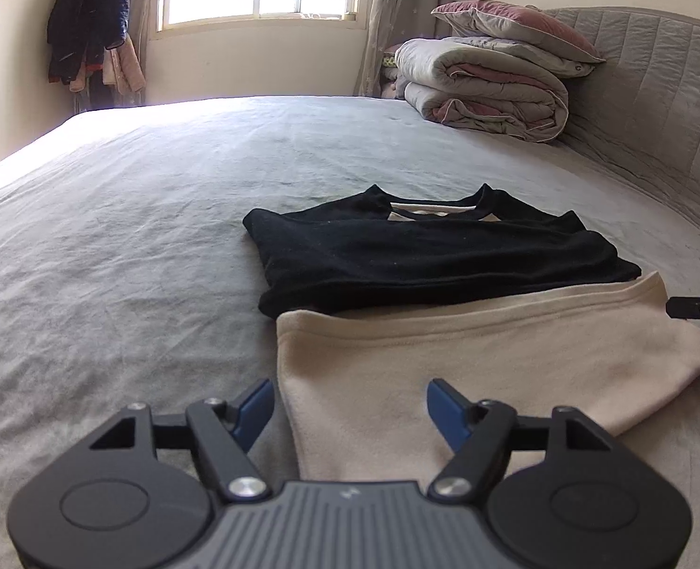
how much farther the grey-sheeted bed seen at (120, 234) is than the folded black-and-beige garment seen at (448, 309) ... 62 millimetres
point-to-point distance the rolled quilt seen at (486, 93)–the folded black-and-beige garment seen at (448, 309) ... 959 millimetres
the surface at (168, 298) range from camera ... 230 millimetres
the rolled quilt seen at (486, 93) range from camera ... 903 millimetres
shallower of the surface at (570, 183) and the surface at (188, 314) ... the surface at (188, 314)
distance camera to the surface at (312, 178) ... 449 millimetres
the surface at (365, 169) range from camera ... 494 millimetres
